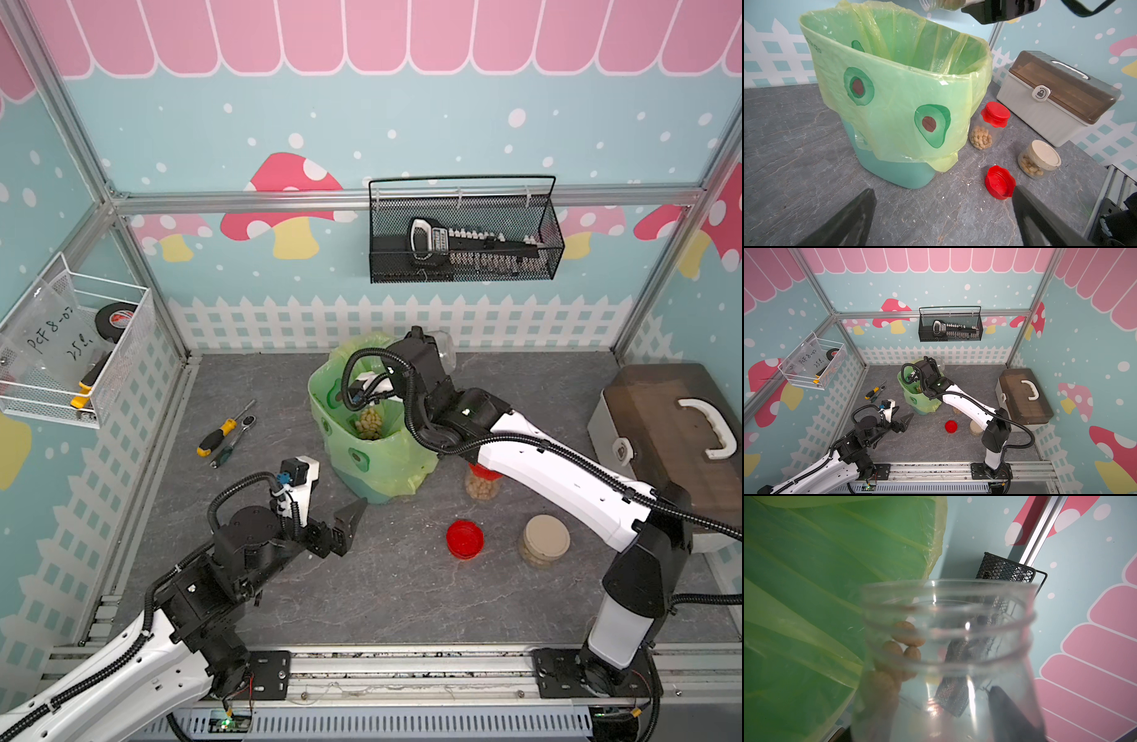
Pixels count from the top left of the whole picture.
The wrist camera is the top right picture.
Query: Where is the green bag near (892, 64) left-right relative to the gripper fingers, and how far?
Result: left: 4.1 cm
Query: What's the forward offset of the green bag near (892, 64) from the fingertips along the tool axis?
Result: about 5.8 cm
